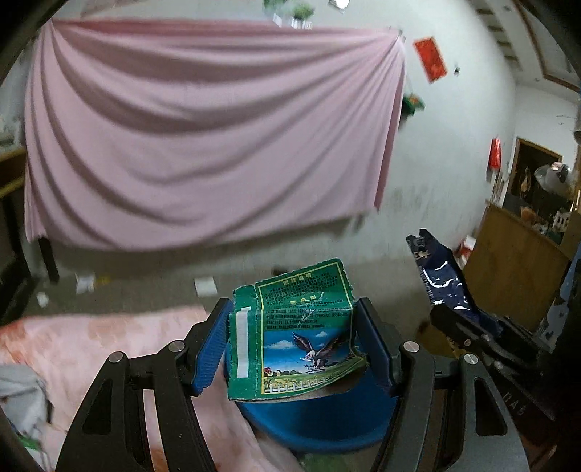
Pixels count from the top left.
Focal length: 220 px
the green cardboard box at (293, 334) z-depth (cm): 10.2
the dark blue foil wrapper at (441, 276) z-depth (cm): 13.9
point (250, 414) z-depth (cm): 17.0
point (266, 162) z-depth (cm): 87.3
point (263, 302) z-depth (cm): 11.4
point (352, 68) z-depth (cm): 78.5
